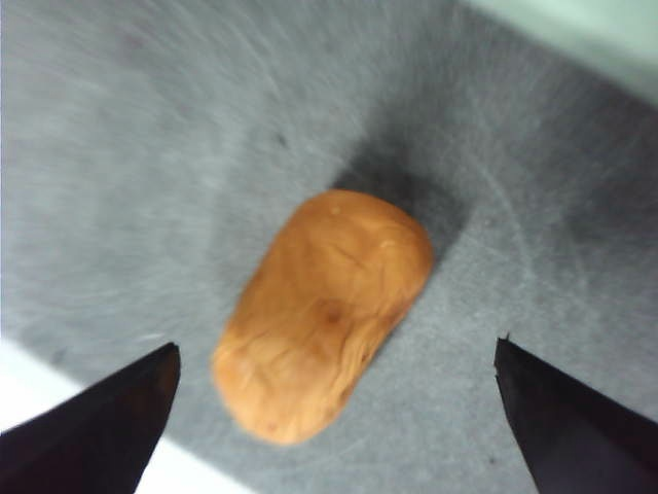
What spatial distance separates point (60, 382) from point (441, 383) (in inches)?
6.67

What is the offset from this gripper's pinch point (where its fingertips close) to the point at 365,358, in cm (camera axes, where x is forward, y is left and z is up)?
(1.1, -0.7, -0.3)

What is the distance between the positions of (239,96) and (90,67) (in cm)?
6.0

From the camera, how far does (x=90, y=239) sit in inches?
7.57

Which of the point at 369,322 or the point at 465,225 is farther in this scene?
the point at 465,225

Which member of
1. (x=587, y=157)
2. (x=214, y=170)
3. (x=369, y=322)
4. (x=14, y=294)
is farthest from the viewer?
(x=14, y=294)

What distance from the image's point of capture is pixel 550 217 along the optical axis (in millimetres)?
158

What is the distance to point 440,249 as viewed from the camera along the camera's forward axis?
168 mm

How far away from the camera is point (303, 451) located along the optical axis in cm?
19.7

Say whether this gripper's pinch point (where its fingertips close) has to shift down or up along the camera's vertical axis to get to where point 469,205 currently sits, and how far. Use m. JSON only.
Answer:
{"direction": "up", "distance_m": 0.044}

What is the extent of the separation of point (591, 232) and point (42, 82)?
0.211 meters

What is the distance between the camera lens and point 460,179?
16.1 centimetres

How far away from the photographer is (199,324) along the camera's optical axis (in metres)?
0.192

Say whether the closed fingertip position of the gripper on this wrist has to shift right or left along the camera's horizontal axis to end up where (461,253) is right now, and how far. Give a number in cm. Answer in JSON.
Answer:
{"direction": "right", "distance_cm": 4.3}

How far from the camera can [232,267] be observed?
7.23 inches

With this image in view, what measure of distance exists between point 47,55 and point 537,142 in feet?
0.603

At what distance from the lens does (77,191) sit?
0.189 meters

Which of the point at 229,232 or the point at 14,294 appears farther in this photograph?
the point at 14,294

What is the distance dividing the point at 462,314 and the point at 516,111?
0.239 feet

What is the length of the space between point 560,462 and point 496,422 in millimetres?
90

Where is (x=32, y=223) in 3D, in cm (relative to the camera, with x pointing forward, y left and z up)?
(19.6, 12.8, 0.9)

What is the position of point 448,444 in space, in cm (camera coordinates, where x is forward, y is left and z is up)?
(18.3, -4.4, -7.8)

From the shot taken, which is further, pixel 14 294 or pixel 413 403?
pixel 14 294

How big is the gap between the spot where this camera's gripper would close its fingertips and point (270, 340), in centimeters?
2.3

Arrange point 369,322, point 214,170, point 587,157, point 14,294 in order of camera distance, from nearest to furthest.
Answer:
point 369,322 → point 587,157 → point 214,170 → point 14,294

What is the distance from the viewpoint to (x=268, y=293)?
0.447ft

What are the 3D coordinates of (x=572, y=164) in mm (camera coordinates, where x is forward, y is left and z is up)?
(154, -77, 27)
